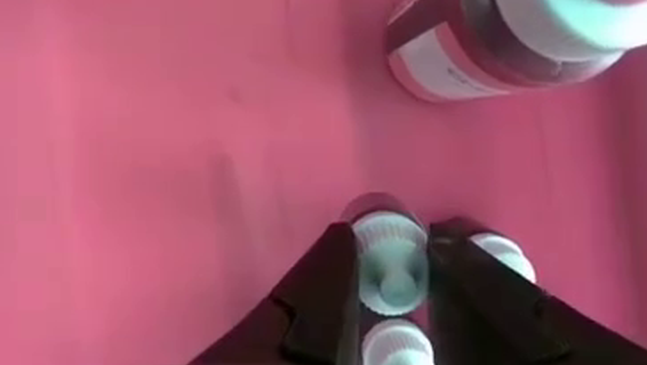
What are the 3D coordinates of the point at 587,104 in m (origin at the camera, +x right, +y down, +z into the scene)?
(0.084, -0.025, 0.179)

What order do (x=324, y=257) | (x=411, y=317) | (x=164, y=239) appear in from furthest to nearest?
(x=164, y=239) → (x=411, y=317) → (x=324, y=257)

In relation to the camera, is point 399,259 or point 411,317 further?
point 411,317

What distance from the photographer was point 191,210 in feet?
0.580

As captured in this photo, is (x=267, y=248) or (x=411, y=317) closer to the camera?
(x=411, y=317)

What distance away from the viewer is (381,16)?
173mm

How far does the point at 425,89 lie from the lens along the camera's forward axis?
0.509 feet

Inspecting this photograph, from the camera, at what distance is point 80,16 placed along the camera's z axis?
16.7cm

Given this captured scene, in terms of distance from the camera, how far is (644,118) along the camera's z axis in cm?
17.5

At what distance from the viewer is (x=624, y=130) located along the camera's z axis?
0.588 ft

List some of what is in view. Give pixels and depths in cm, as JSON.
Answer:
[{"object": "pink tray", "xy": [84, 93], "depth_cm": 16.9}, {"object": "tiny bottle", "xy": [388, 262], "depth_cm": 10.9}]

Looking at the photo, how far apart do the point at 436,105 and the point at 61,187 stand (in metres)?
0.115

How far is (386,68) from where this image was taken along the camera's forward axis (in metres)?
0.175

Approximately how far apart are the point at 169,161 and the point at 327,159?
0.048 metres

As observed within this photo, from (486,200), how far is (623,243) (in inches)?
1.87

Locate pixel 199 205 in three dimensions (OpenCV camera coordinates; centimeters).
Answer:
(-3.7, 0.7, 17.7)

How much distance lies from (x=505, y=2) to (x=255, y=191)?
0.106 m

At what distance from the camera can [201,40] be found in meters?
0.170
